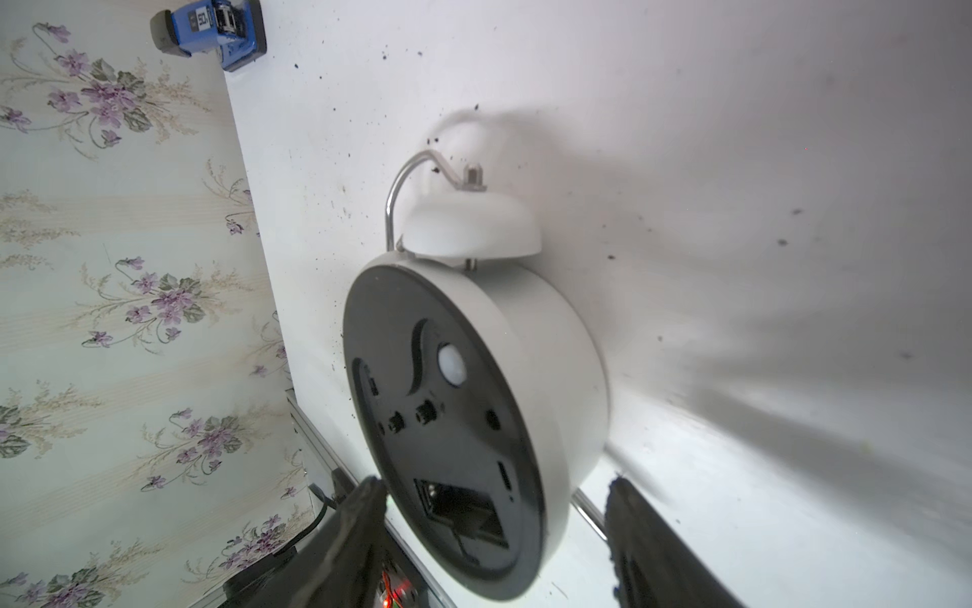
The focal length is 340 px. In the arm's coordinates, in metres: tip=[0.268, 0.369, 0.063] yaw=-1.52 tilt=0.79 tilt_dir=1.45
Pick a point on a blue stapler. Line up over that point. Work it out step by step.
Blue stapler: pixel (211, 31)
Going straight down, the gripper lands at: (505, 483)
Error right in the picture ≈ -0.342 m
Error up in the picture ≈ 0.178 m
Picture right, in the arm's axes = (cos(yaw), sin(yaw)) = (cos(-1.52), sin(-1.52)) = (0.051, -0.999)
Picture up, in the arm's axes = (-sin(yaw), cos(yaw)) = (0.999, 0.051)
Move = error right * picture right + error up * picture up = -0.342 * (0.051, -0.999) + 0.178 * (0.999, 0.051) = (0.160, 0.351) m
Target = tip + move = (0.268, 0.369) + (0.160, 0.351) = (0.428, 0.720) m
Distance to move = sqrt(0.160^2 + 0.351^2) = 0.386 m
Lined up before moving (within 0.02 m)? 0.386 >= 0.02, so no
